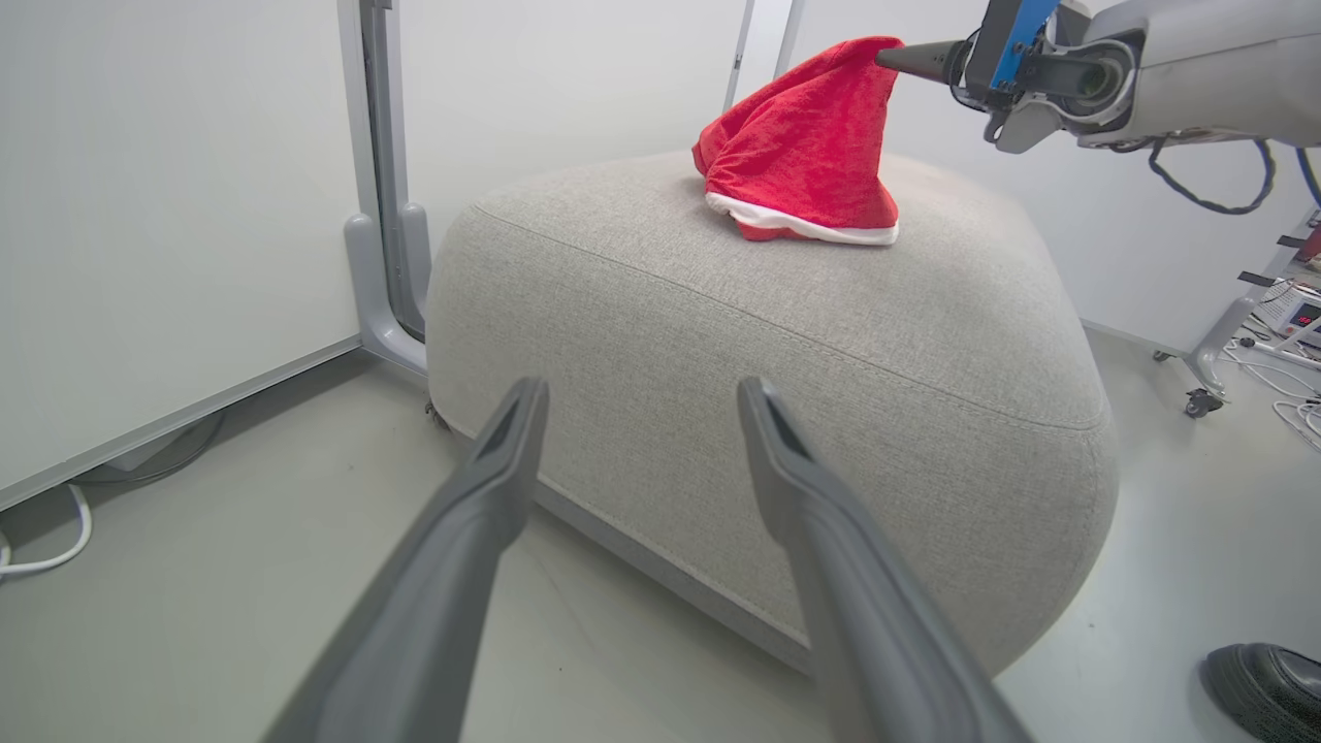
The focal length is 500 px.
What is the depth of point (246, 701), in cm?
37.7
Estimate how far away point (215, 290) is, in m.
0.505
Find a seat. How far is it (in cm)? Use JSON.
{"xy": [825, 342], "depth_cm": 31.3}
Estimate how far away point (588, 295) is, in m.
0.372
